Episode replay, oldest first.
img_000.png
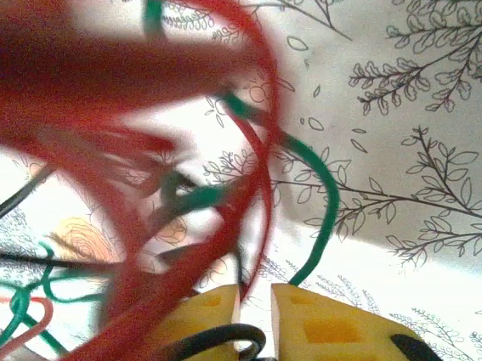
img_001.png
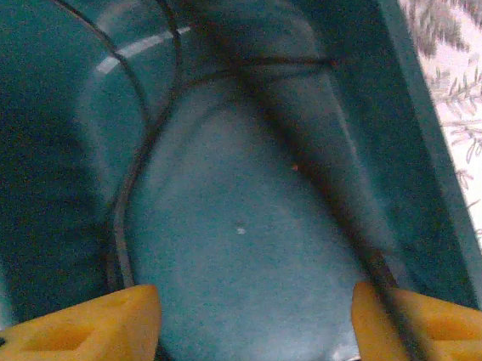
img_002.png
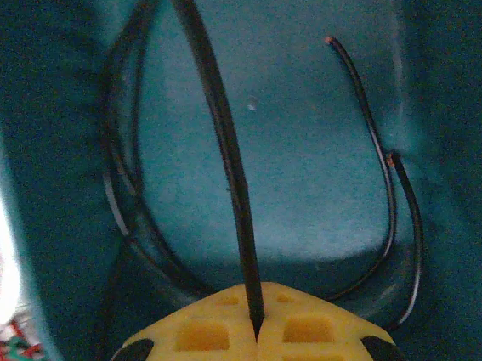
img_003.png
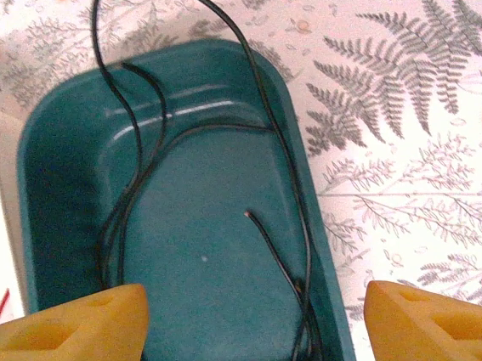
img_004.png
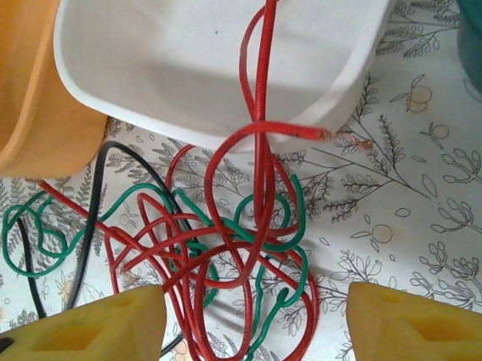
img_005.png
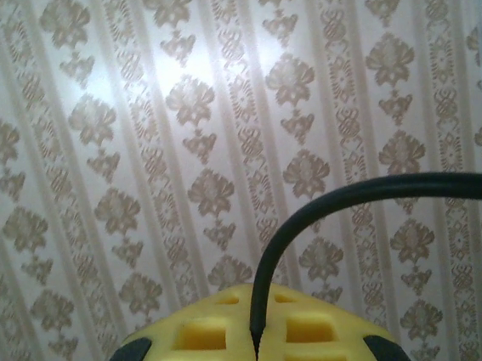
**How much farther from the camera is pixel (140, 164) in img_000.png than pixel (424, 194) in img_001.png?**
2.4 centimeters

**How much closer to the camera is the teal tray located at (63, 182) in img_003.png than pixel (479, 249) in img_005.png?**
27.6 centimeters

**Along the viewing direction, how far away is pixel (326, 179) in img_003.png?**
22.9 centimeters

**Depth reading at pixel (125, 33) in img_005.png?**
44.6 centimeters

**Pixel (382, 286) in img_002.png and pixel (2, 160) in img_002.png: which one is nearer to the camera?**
Pixel (2, 160) in img_002.png

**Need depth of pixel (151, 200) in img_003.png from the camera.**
24.7 centimeters

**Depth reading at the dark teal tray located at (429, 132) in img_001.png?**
9.2 centimeters

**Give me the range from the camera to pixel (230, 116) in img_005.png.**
46.6 centimeters

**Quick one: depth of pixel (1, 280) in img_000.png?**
21.2 centimeters

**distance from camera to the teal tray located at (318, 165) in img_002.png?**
15.5 centimeters

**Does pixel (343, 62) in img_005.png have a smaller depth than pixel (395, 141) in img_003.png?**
No

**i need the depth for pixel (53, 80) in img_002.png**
13.4 centimeters

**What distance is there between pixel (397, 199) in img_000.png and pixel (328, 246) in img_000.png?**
2.8 centimeters

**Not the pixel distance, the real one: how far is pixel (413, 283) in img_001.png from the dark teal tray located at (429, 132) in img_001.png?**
8.7 centimeters

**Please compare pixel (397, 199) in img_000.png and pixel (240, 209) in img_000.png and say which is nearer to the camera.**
Pixel (397, 199) in img_000.png

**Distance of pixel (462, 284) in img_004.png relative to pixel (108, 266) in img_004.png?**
20.3 centimeters

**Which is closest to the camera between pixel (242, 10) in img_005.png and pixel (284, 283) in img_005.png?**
Pixel (242, 10) in img_005.png

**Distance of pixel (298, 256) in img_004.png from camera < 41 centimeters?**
Yes

